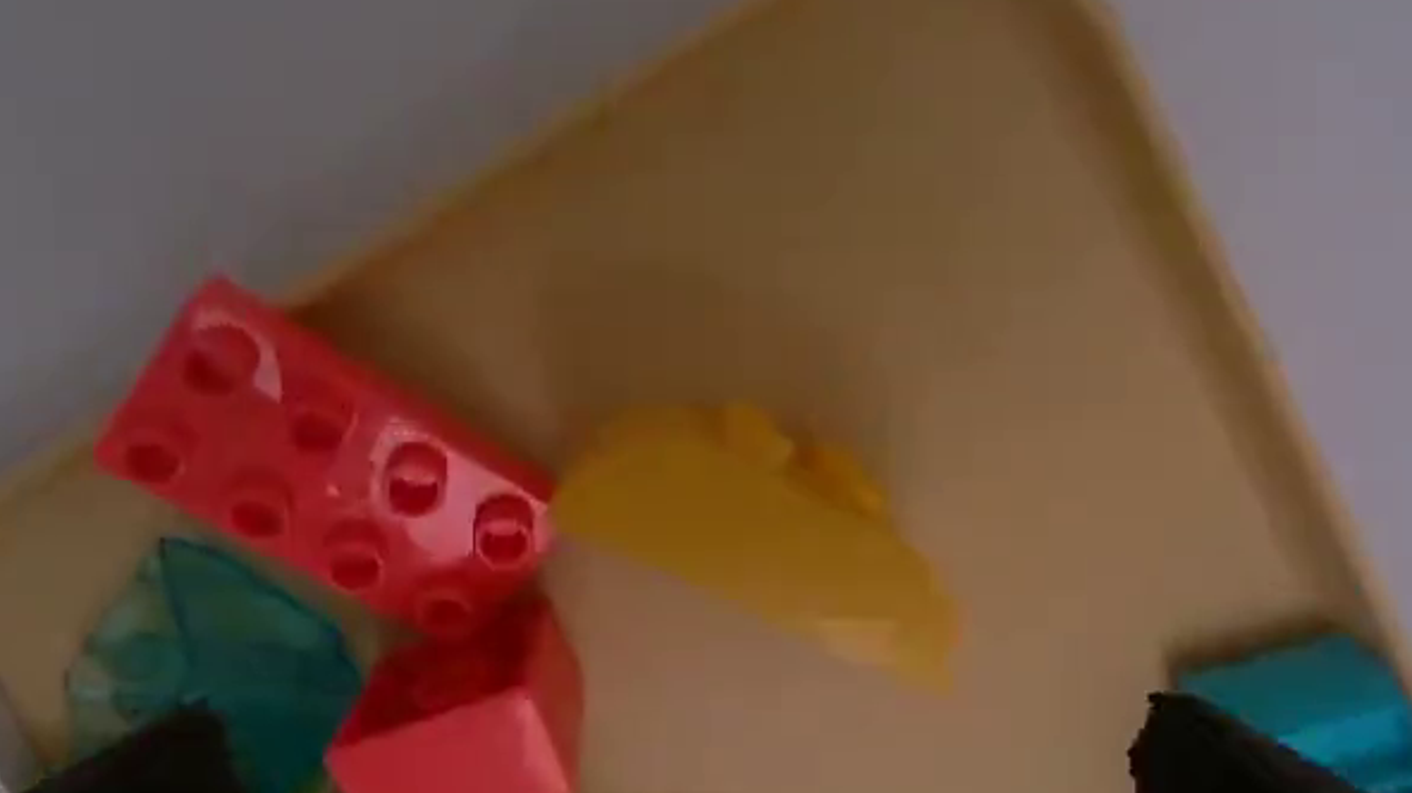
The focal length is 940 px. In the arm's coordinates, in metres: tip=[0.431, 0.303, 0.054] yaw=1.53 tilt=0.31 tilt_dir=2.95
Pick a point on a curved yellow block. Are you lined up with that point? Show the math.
Curved yellow block: at (751, 529)
Where the gripper would land: (677, 607)
Offset right in the picture ≈ 0.012 m
Offset up in the picture ≈ 0.011 m
Picture right, in the arm's axes = (cos(yaw), sin(yaw)) = (cos(1.53), sin(1.53)) = (0.041, 0.999)
Picture up, in the arm's axes = (-sin(yaw), cos(yaw)) = (-0.999, 0.041)
Move = offset right · picture right + offset up · picture up = 0.012 · (0.041, 0.999) + 0.011 · (-0.999, 0.041) = (-0.010, 0.012) m
New position = tip + move = (0.431, 0.303) + (-0.010, 0.012) = (0.421, 0.315) m
Length of the move = √((-0.010)² + 0.012²) = 0.016 m
Lined up (within 0.02 m)? 0.016 < 0.02, so yes
